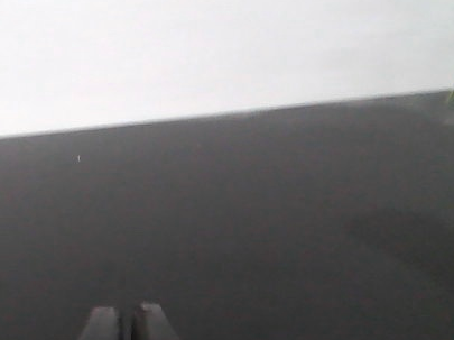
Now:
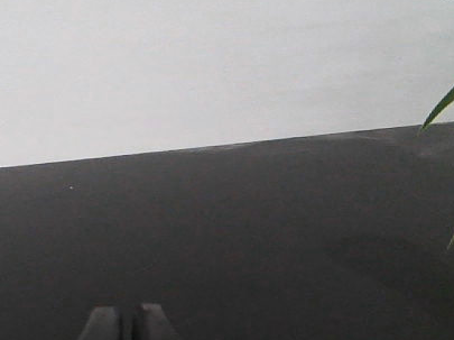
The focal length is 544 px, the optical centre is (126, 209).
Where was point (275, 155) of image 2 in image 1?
[291, 123]
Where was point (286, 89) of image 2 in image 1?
[304, 51]
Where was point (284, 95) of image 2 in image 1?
[302, 59]
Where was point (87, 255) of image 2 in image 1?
[96, 232]
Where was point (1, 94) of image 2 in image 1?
[5, 59]
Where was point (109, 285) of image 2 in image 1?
[119, 265]
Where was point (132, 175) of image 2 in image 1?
[142, 145]
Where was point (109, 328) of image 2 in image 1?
on the gripper
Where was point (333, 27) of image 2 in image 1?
out of view
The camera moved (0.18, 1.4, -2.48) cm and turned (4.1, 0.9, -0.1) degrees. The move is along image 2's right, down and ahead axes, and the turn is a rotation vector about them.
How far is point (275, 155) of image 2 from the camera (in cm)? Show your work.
Same point in image 1: (291, 123)
Lens distortion: small
Corrected for the turn = (291, 123) rotated by (-4.1, -0.9, 0.1) degrees = (280, 163)
Parallax in y = 163 − 155 = 8 px, too small to triangulate
Depth by eye ≈ 80.6 cm
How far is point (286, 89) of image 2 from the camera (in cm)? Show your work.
Same point in image 1: (304, 51)
Lens distortion: small
Corrected for the turn = (304, 51) rotated by (-4.1, -0.9, 0.1) degrees = (292, 93)
Parallax in x = 292 − 286 = 6 px, too small to triangulate
Depth by eye ≈ 85.9 cm
